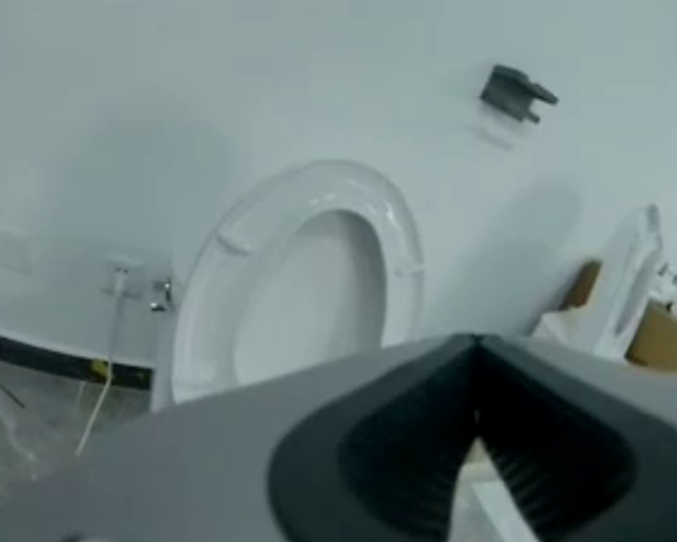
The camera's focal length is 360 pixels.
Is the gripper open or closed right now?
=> The gripper's fingers look closed, with their tips meeting.
How far do you reckon the point at column 555, row 46 is from the spot at column 299, row 283? (in centimeters) Round it.
=> 89cm
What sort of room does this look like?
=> It looks like a bathroom with plain, pale walls.
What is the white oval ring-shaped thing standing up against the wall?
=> It is a raised toilet seat.
